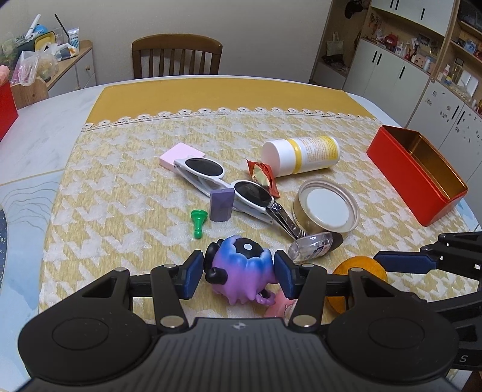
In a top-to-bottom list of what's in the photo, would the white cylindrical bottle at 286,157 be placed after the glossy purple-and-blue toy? no
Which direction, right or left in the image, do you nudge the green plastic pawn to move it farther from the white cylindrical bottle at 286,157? left
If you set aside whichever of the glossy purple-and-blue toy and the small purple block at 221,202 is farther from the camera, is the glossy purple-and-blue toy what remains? yes
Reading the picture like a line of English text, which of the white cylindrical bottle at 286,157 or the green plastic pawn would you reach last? the white cylindrical bottle
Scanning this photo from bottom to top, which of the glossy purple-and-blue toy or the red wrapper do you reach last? the red wrapper
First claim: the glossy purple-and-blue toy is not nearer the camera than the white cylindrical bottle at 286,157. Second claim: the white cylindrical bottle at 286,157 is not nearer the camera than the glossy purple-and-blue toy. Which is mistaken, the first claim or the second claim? the first claim
